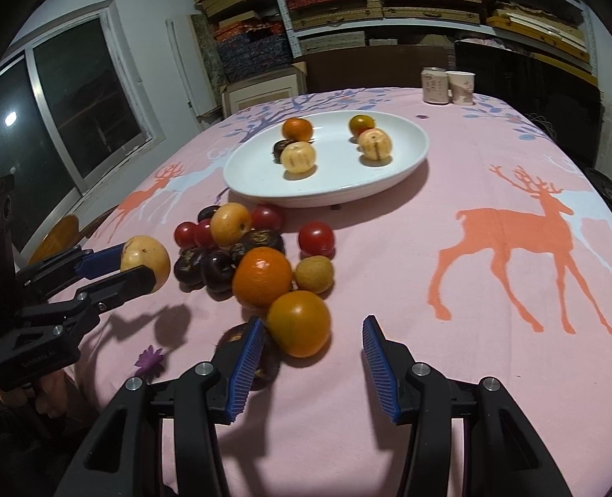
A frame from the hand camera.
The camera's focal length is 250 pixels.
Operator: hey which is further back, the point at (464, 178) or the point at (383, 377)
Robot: point at (464, 178)
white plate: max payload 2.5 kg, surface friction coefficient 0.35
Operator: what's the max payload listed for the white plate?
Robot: The white plate's max payload is listed as 2.5 kg.
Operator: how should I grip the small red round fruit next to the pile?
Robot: Close on it slowly with light force, since it could squash or roll away.
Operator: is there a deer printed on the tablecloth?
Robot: Yes, there is.
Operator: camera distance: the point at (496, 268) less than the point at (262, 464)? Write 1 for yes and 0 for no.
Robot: 0
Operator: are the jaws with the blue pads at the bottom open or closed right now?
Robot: They're open, with a gap between the two blue pads.
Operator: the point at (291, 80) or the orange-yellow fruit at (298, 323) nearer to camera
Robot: orange-yellow fruit at (298, 323)
